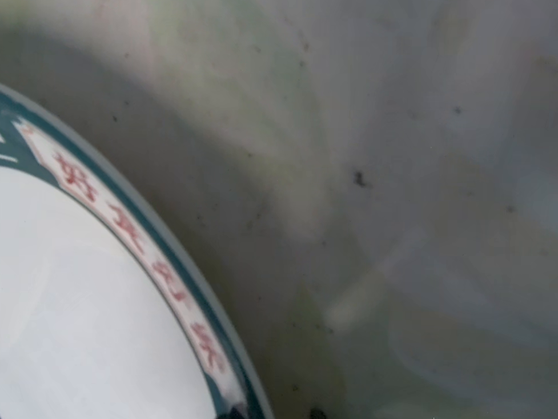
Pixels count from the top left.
Range to point <231, 285>? Answer: 90 mm.
For this image, determine the depth of point <78, 411>. Answer: 130 mm.
Distance of point <288, 19> from the lens? Answer: 66 mm.
Is the camera closer to point <254, 340> than to point <520, 68>? (Y/N) Answer: N.
